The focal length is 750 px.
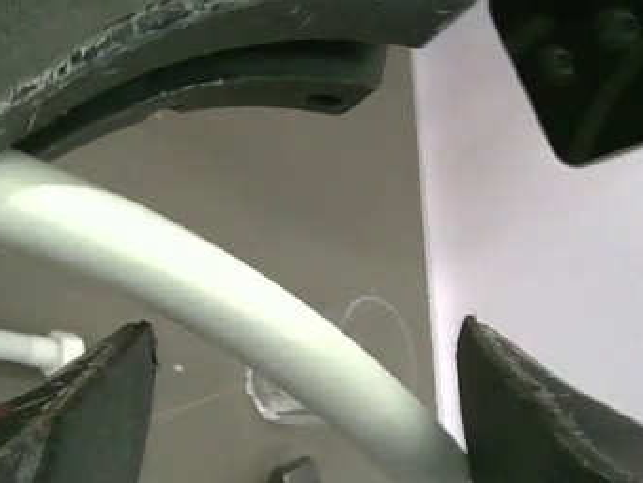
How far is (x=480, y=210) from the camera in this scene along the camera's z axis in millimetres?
754

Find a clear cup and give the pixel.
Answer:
[276, 398]

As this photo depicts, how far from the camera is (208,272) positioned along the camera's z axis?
4.56 inches

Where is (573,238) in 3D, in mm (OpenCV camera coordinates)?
(231, -3, 683)

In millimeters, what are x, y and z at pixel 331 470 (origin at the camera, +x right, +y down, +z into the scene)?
(8, 171, 554)

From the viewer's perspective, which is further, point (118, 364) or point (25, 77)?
point (118, 364)

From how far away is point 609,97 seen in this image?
14.2 centimetres

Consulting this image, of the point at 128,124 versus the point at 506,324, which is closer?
the point at 128,124

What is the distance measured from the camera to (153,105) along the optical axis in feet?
0.43

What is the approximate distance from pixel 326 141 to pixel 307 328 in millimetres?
537

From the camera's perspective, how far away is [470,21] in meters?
0.82

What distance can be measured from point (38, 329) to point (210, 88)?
0.998 feet

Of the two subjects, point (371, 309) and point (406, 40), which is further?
point (371, 309)

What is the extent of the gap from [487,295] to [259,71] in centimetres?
62.1

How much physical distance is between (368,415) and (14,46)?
79 mm

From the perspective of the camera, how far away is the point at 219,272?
0.384 ft

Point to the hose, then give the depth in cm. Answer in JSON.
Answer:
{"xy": [194, 301], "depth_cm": 11.5}

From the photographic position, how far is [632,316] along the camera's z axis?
63.1 centimetres

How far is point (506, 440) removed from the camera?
11.2cm
